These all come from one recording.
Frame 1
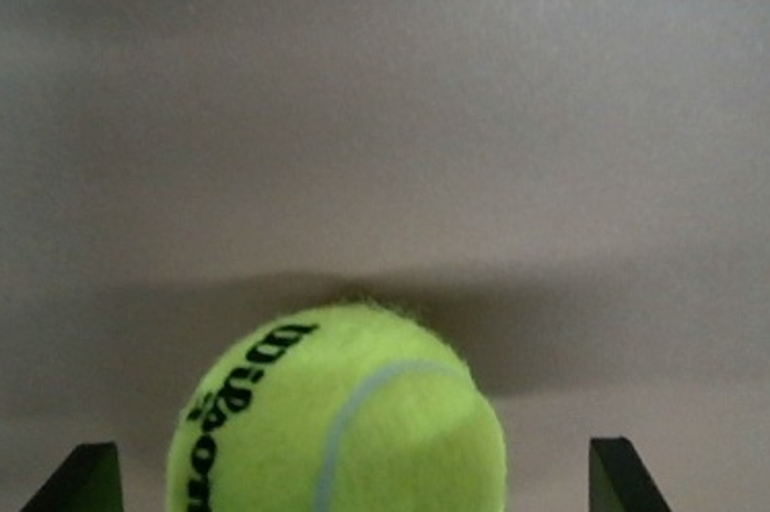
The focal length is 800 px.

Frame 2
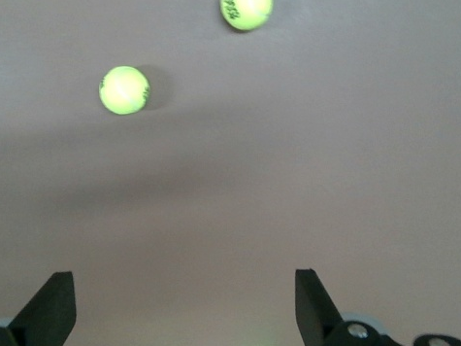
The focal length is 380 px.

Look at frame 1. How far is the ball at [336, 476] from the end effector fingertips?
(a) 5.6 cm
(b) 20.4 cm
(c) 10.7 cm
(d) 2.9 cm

(d)

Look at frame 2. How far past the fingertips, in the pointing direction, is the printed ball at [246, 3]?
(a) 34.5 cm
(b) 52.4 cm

(a)

